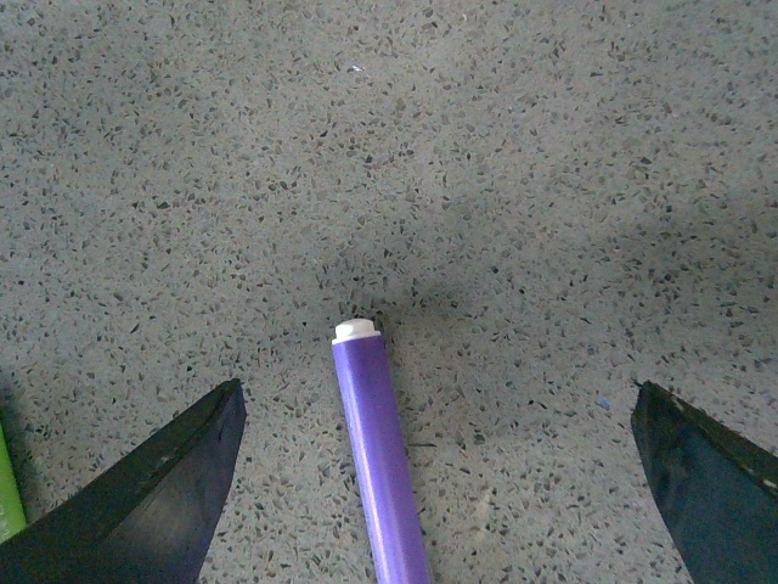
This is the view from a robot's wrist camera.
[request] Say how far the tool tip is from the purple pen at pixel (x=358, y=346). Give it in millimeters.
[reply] roughly 44 millimeters
